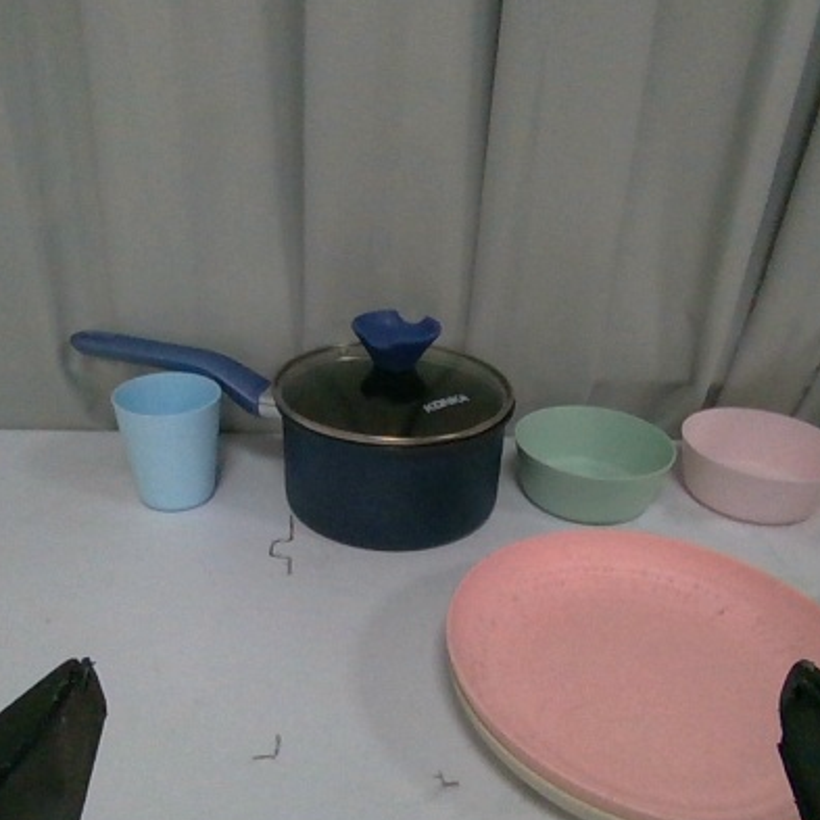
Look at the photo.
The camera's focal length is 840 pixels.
vertical gripper-frame offset to the pink plate at (x=652, y=668)?
(a) down: 9.8 inches (b) up: 9.8 inches
(a) down: 9.8 inches
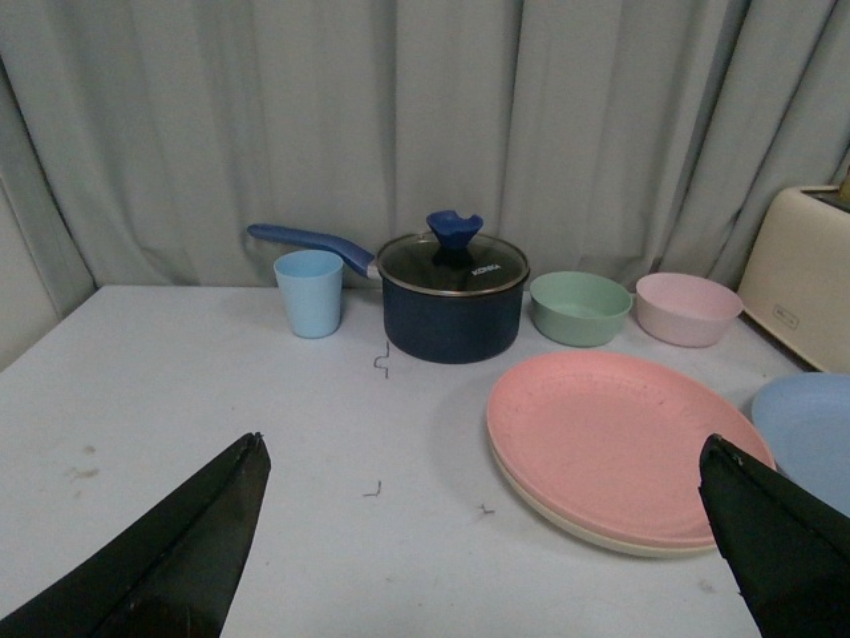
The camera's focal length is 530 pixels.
vertical gripper-frame offset to the pink plate at (x=618, y=440)?
(a) up: 9.8 inches (b) down: 9.8 inches
(b) down: 9.8 inches
